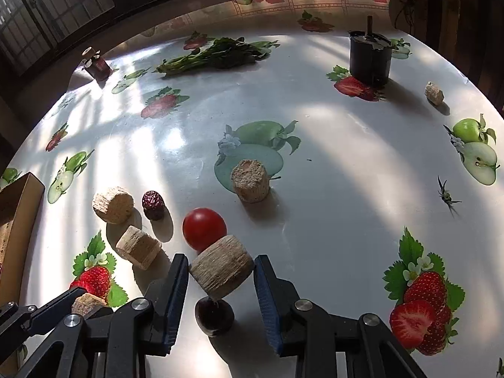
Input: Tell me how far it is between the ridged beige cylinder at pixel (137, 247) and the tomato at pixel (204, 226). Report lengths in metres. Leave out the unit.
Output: 0.049
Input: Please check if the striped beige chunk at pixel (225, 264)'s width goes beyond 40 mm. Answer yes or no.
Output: No
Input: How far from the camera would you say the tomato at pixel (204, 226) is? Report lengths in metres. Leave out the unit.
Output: 0.150
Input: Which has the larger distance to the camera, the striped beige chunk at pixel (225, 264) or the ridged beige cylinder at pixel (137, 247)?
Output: ridged beige cylinder
